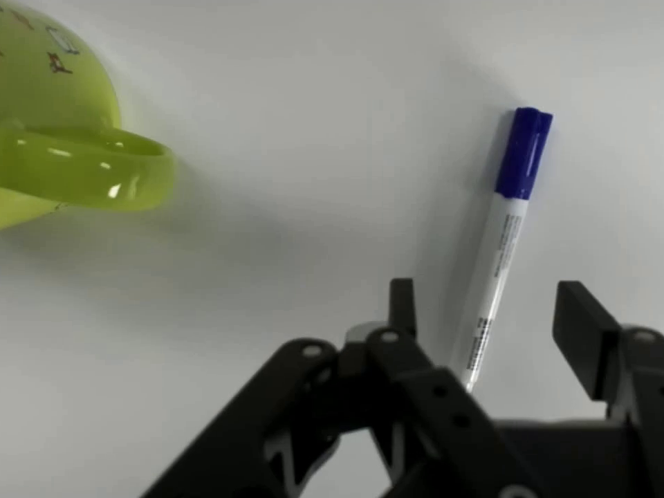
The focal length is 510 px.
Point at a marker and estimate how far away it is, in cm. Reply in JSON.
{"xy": [530, 125], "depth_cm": 21.2}
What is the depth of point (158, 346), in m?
0.232
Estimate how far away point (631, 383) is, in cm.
9.9
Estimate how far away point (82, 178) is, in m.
0.141
